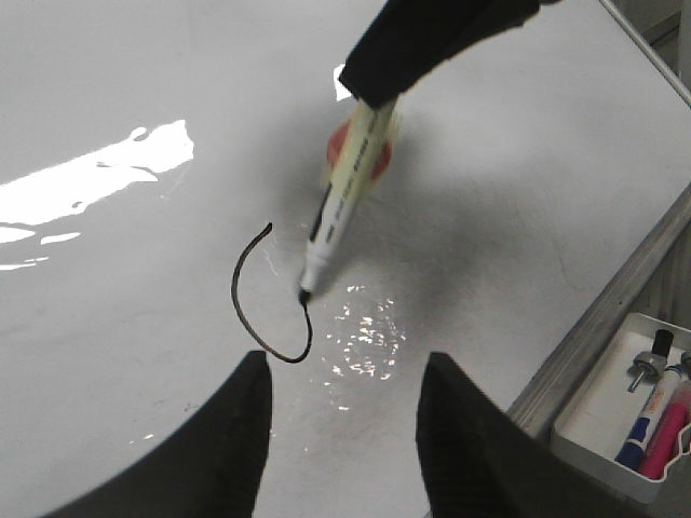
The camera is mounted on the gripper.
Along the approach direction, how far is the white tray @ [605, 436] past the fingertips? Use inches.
about 10.6 inches
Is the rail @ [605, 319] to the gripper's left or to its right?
right
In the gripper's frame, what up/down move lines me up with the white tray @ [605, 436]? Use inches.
down 9.8 inches
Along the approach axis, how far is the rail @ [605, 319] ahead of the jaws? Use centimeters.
about 20.3 centimeters
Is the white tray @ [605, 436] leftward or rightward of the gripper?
right
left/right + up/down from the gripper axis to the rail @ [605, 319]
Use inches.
right 6.6 inches / down 3.8 inches
